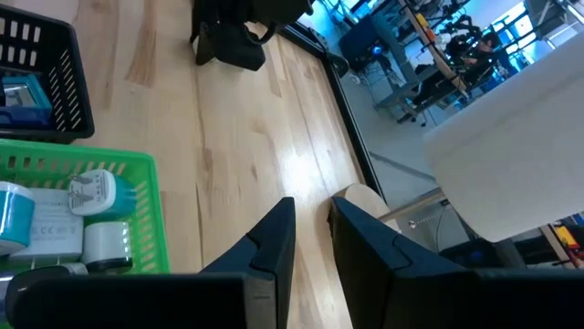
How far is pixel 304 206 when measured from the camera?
42.2 cm

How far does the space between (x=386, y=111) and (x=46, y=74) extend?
12.567ft

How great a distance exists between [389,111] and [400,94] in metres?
0.392

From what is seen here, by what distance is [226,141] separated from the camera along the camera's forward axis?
0.382 metres

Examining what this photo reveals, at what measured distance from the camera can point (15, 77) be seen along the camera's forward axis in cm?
23.4

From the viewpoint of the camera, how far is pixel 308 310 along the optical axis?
0.339 meters

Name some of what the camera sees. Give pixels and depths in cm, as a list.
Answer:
- black tray [55, 82]: 24.9 cm
- white cylinder [520, 145]: 28.3 cm
- green tray [150, 183]: 22.8 cm

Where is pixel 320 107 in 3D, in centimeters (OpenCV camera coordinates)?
(6.2, -11.3, 61.4)

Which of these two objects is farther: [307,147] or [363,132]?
[363,132]

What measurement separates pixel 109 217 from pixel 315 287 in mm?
245

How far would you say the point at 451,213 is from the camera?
318.5cm

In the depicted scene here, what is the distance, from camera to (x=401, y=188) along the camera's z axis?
9.552 ft

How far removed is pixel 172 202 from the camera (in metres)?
0.291

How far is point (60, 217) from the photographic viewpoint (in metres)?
0.200

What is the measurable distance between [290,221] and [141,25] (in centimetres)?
40.3

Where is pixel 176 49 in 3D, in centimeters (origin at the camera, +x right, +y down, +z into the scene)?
(-15.5, -15.3, 40.3)

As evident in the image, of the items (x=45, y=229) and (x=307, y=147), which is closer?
(x=45, y=229)
